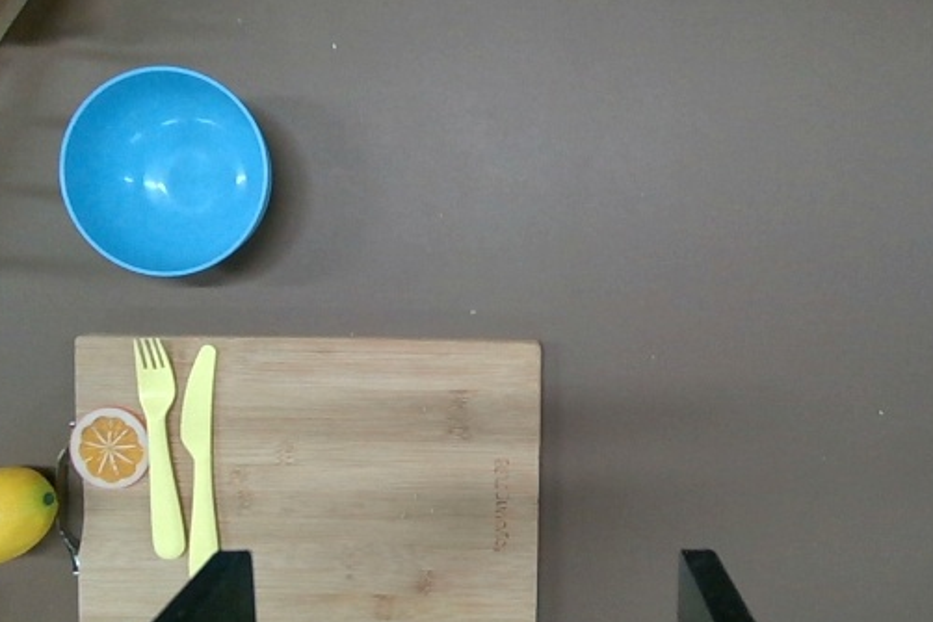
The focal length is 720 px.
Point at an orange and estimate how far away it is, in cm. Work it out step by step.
Location: (108, 442)
Endpoints: (108, 409), (108, 487)
Span in the image = 487 - 409 = 78 px
Real span ≈ 5.5 cm
Depth = focal length × real span / span in the image = 720 × 5.5 / 78 = 50.8 cm
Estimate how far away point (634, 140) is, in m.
0.516
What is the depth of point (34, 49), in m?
0.508
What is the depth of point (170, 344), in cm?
50.3
